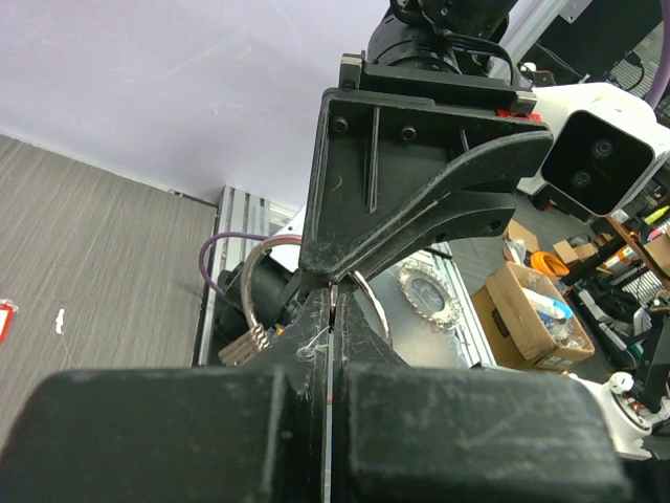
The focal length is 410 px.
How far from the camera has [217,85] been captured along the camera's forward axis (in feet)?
2.063

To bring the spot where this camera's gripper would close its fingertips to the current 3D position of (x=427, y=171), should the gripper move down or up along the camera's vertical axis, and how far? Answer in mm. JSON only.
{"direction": "up", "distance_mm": 51}

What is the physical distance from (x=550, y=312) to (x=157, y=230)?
0.989m

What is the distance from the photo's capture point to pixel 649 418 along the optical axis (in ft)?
2.522

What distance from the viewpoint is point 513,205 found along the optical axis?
19.9 centimetres

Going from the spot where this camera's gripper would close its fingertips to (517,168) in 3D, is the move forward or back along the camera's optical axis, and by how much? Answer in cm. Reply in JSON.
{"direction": "forward", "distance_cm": 2.9}

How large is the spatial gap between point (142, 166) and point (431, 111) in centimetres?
66.3

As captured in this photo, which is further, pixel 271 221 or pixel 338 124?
pixel 271 221

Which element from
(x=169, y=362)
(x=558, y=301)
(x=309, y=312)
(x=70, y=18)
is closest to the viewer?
(x=309, y=312)

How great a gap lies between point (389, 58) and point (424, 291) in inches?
27.38

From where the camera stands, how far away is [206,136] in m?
0.688

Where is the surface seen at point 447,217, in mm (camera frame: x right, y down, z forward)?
(51, -16, 186)

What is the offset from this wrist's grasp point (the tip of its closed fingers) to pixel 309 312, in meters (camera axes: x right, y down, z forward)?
(-0.005, 0.000, -0.031)

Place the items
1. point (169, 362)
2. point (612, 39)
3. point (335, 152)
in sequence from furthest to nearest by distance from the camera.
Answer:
point (612, 39), point (169, 362), point (335, 152)

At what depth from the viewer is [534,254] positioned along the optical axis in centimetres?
327.8

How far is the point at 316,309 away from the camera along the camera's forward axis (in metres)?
0.120

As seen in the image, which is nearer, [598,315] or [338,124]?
[338,124]

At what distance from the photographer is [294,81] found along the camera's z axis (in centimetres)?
63.9

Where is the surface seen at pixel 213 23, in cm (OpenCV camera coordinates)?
(-17.1, -32.0, 56.7)

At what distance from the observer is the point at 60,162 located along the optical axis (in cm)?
60.4

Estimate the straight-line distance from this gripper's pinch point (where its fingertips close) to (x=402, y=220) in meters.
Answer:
0.041

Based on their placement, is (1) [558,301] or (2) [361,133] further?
(1) [558,301]

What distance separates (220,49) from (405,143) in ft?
1.707

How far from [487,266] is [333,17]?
8.513 feet

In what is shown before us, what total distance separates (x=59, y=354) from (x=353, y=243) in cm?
43.2

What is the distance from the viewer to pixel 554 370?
1.075 meters

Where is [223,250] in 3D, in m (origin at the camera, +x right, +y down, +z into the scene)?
(-0.179, -0.004, 0.655)
